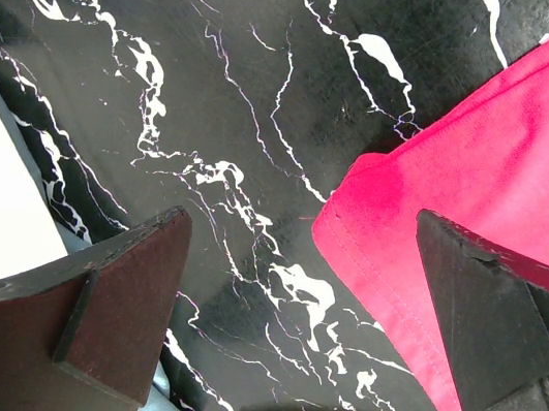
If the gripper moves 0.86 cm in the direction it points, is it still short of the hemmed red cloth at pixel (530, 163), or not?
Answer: yep
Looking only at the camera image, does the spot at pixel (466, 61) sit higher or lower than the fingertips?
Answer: higher
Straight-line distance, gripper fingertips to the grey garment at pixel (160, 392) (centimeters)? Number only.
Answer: 22.6
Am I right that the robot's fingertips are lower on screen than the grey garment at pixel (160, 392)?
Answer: nope
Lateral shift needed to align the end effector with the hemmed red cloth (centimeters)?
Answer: right 8.8
